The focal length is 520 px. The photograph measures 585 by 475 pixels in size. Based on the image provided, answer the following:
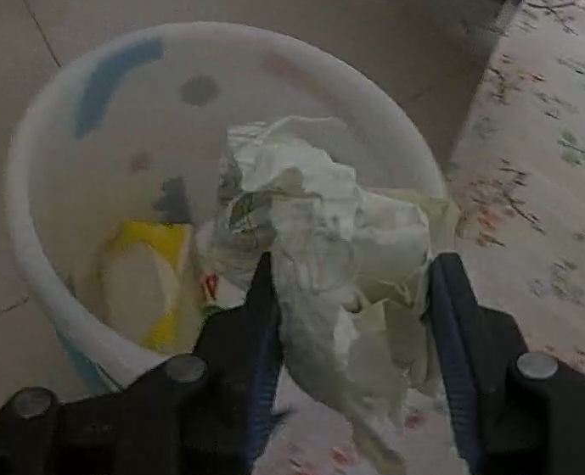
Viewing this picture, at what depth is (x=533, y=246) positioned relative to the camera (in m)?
0.213

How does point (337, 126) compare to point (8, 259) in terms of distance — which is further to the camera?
point (8, 259)

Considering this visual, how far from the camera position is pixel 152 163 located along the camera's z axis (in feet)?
1.003

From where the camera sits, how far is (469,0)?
90.6 cm

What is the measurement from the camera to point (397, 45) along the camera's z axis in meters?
0.771

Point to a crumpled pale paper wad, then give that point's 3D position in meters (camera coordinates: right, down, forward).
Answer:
(323, 216), at (0.006, -0.004, 0.100)

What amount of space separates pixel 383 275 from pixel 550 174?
0.188 meters

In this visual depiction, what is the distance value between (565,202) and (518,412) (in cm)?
19.5

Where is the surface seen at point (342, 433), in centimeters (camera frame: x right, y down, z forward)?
(1.6, 7.1, 17.8)

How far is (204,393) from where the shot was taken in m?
0.079

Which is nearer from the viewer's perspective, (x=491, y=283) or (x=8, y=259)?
(x=491, y=283)

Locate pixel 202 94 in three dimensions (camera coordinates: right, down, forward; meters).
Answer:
(-0.050, -0.076, 0.275)

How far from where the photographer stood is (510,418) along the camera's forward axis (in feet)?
0.231

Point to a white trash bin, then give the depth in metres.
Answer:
(59, 131), 0.212 metres

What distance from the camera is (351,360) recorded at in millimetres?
89

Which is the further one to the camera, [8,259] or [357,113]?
[8,259]

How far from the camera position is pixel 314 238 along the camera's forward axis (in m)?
0.098

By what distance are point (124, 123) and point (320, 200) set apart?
0.190 m

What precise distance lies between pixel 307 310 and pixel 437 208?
0.133ft
